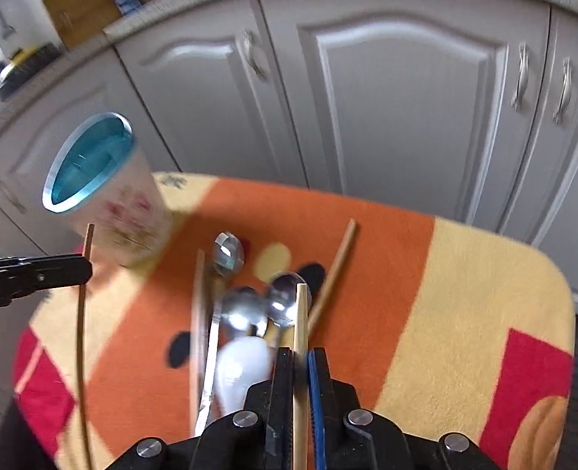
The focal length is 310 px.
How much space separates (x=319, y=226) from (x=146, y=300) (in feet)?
0.62

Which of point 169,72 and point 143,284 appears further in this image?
point 169,72

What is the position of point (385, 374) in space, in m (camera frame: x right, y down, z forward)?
(0.069, 0.097, 0.194)

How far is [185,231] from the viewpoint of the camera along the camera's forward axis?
33.9cm

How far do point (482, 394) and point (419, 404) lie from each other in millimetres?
49

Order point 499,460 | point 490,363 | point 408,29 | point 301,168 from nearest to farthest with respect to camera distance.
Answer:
1. point 499,460
2. point 490,363
3. point 408,29
4. point 301,168

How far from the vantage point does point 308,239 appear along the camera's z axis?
0.949 ft

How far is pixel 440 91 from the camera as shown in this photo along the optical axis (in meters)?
0.41

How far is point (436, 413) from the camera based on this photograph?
16.6 cm

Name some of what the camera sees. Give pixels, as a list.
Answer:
- pale square-section bamboo chopstick (302, 325)

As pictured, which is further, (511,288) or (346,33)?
(346,33)

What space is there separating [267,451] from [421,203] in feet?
2.04

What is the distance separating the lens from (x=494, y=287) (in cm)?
21.4

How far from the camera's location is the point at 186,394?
214 millimetres

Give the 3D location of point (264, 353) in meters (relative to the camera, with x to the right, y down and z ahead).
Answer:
(-0.018, 0.082, 0.204)

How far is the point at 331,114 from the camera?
1.799ft

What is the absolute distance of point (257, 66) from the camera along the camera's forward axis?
0.53 meters

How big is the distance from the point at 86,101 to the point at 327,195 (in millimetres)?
678
